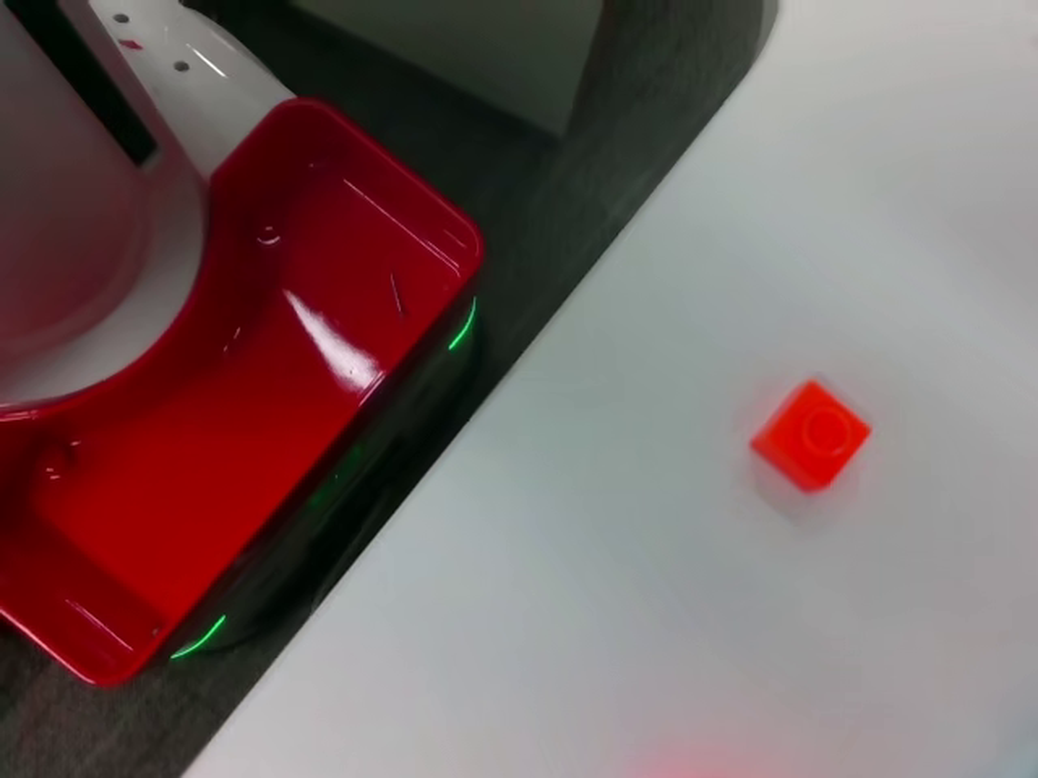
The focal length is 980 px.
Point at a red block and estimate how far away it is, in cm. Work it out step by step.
Pixel: (810, 435)
Edge pixels: (782, 473), (841, 402)
Size in pixels = √((841 - 782)² + (473 - 402)²) = 92 px
Physical size ≈ 1.8 cm
Distance from the camera = focal length × physical size / size in pixels = 980 × 1.8 / 92 = 19.2 cm
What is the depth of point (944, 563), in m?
0.19
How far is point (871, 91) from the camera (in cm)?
20.7
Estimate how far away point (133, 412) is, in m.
0.69
